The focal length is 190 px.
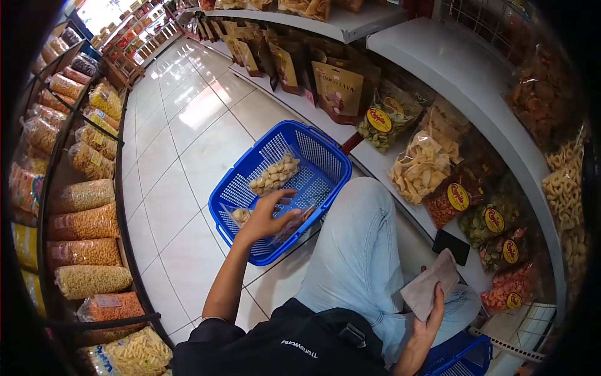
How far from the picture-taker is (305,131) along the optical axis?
1.854 feet

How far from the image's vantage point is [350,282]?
0.42m

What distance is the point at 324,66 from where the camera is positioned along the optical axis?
1.679 feet

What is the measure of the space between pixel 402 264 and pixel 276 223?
18.52 inches

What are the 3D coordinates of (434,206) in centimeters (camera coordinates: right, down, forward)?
(40.6, 6.0, 49.3)

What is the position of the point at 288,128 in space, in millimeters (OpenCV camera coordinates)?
(-48, -195, 621)

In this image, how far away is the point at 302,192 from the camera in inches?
28.72

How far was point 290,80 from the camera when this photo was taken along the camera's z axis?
683 mm

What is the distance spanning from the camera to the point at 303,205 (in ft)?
2.37

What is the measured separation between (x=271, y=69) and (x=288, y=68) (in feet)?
0.46

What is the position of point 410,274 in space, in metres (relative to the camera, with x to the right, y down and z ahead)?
(0.380, 0.308, 0.552)

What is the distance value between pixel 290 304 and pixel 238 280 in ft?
0.67

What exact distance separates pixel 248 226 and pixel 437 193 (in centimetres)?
53.9

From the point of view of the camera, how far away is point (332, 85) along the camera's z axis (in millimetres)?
551

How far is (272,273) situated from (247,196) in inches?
11.89

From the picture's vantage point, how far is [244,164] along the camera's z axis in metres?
0.59

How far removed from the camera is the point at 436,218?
0.50 m
